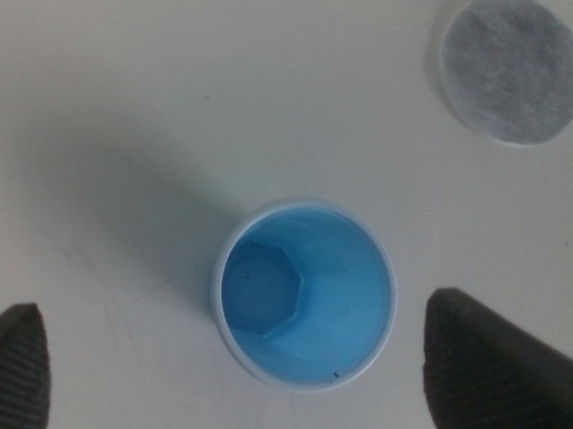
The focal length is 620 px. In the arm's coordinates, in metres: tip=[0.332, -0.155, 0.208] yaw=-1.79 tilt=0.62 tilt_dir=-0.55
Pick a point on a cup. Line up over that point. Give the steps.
Cup: at (304, 287)
Going straight down, the gripper lands at: (151, 324)
Error right in the picture ≈ 0.071 m
Error up in the picture ≈ 0.015 m
Picture right, in the arm's axes = (cos(yaw), sin(yaw)) = (cos(-1.79), sin(-1.79)) = (-0.217, -0.976)
Picture up, in the arm's axes = (-sin(yaw), cos(yaw)) = (0.976, -0.217)
Move = error right × picture right + error up × picture up = 0.071 × (-0.217, -0.976) + 0.015 × (0.976, -0.217) = (-0.001, -0.073) m
Goal = tip + move = (0.332, -0.155) + (-0.001, -0.073) = (0.331, -0.228) m
Length of the move = √((-0.001)² + (-0.073)²) = 0.073 m
Lined up to begin with (within 0.02 m)? 0.073 ≥ 0.02, so no
